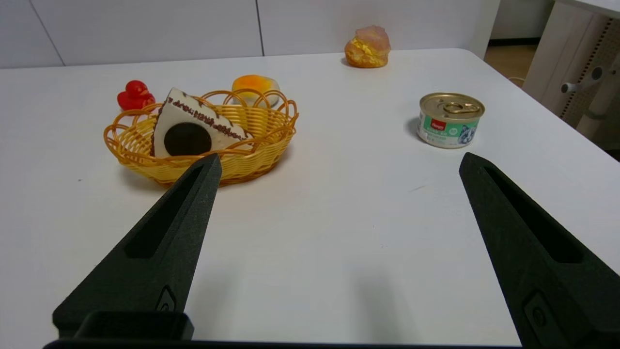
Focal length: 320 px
What depth would a depth sensor at the camera report for the spot at pixel <61, 230>?
A) 27.0 cm B) 16.3 cm
Answer: A
What depth would a depth sensor at the camera report for the spot at pixel <224, 278>?
A) 22.4 cm B) 14.5 cm C) 34.6 cm
Answer: A
What depth would a depth sensor at the camera report for the spot at pixel <240, 185>?
A) 17.8 cm B) 30.5 cm
Answer: B
What depth would a depth sensor at the camera report for the spot at pixel <596, 220>?
A) 38.4 cm B) 25.4 cm
Answer: B
What depth would a depth sensor at the camera report for the spot at pixel <544, 267>?
A) 7.0 cm B) 11.1 cm C) 4.5 cm D) 17.5 cm
Answer: A
What depth would a depth sensor at the camera report for the spot at pixel <466, 75>?
A) 50.7 cm B) 27.8 cm
Answer: A
Measure the spot at pixel <596, 220> to the spot at pixel <544, 267>, straight line.
A) 25.7 cm B) 51.7 cm
Answer: A
how far apart the spot at pixel <224, 278> and the spot at pixel <466, 75>
A) 48.2 cm B) 99.3 cm
Answer: A
